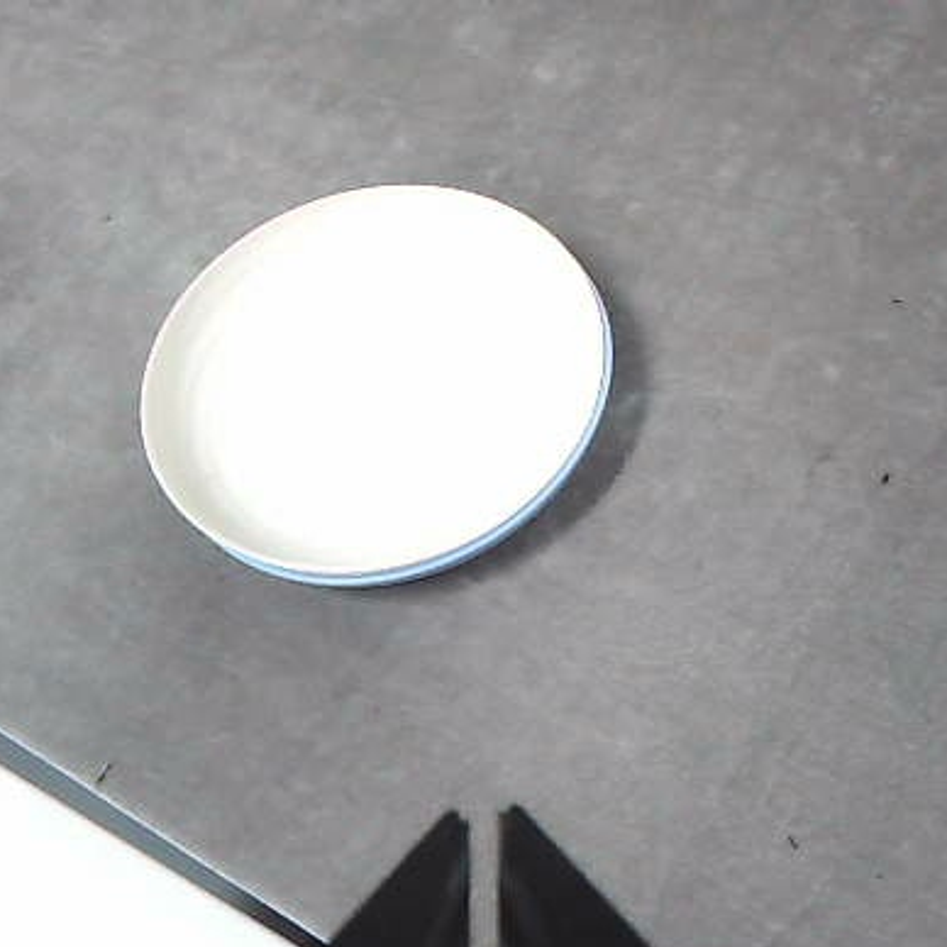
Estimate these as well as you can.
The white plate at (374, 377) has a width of 20.2 cm.
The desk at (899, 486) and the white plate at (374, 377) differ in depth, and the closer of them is the desk.
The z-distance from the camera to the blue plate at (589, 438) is 43.8 cm.
